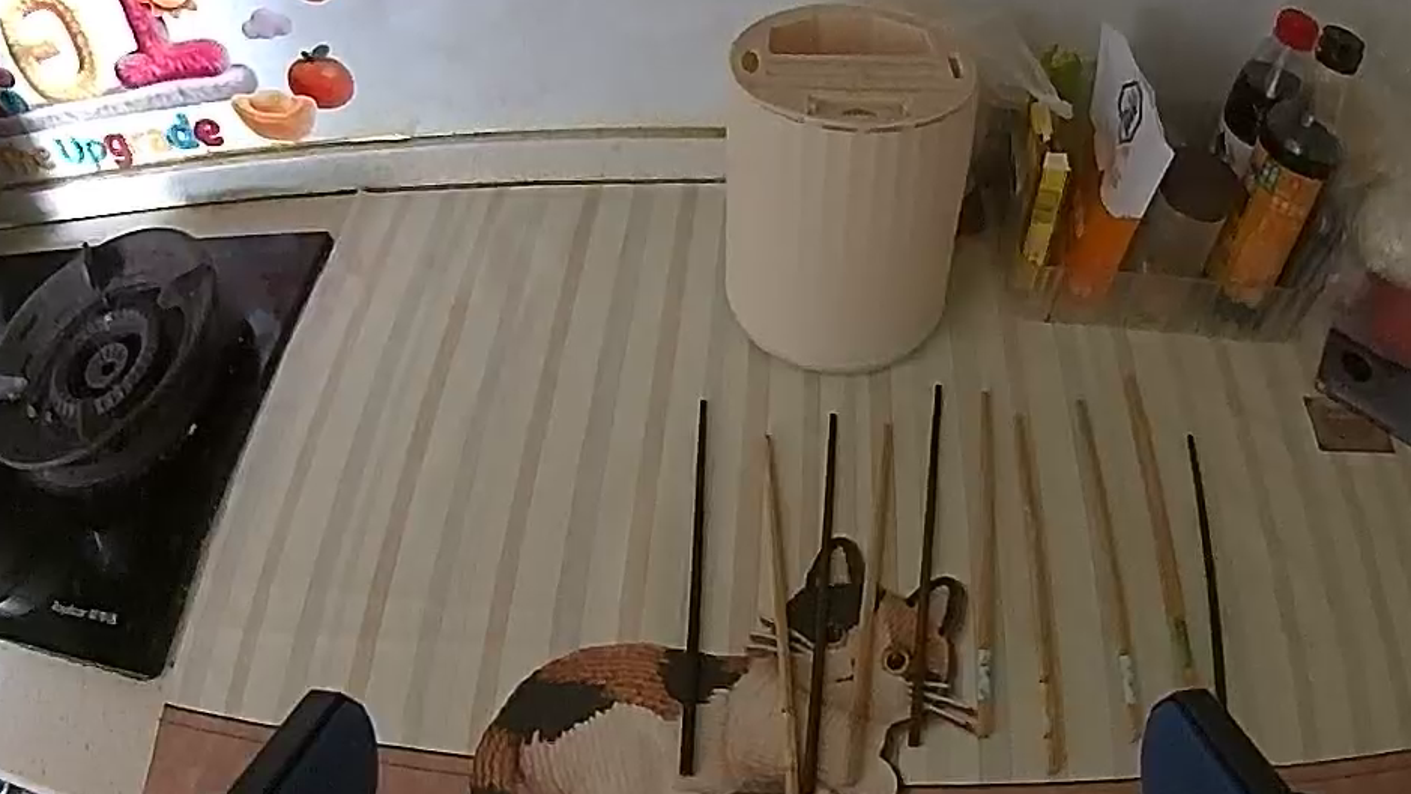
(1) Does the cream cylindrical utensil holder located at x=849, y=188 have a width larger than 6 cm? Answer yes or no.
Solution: yes
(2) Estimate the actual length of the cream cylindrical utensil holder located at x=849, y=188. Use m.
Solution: 0.213 m
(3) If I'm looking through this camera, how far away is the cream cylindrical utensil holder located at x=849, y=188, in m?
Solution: 0.438 m
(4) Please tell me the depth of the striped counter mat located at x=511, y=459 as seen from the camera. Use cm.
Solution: 51.6 cm
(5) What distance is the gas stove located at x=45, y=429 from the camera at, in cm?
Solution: 48.9 cm
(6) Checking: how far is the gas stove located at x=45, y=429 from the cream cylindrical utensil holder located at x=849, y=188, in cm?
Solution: 55.8 cm
